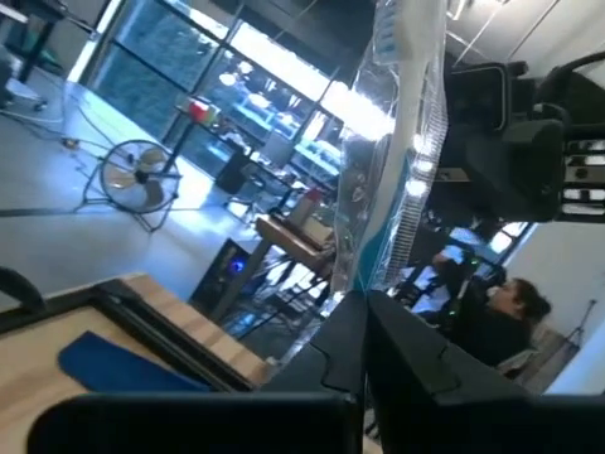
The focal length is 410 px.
From the camera's point of view, is the surface at (96, 211) or the surface at (53, 141) farther away? Answer: the surface at (53, 141)
What's the depth to the surface at (532, 249) (m)? Answer: 3.88 m
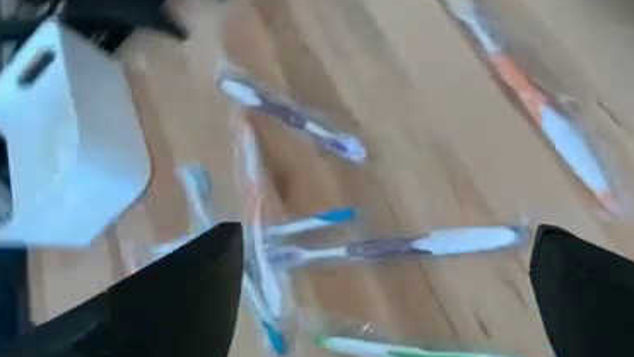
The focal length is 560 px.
What's the depth to the surface at (178, 181) (m)? Answer: 0.49 m
